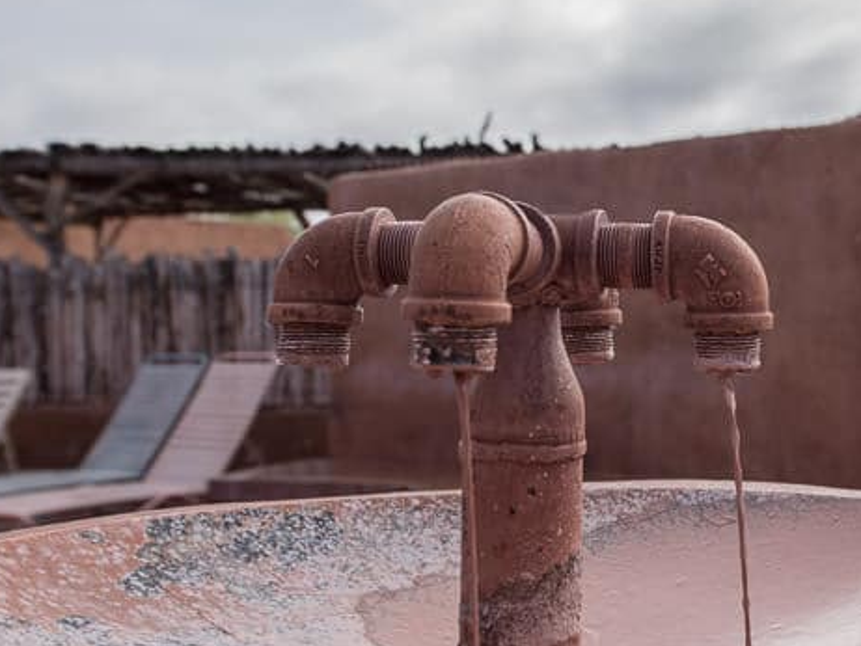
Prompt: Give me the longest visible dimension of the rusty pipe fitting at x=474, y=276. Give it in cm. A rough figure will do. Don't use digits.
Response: Nine centimetres

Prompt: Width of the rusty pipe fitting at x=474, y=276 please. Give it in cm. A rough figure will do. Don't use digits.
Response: Six centimetres

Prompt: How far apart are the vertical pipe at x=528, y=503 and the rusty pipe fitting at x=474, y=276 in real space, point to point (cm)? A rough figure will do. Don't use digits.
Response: Seventeen centimetres

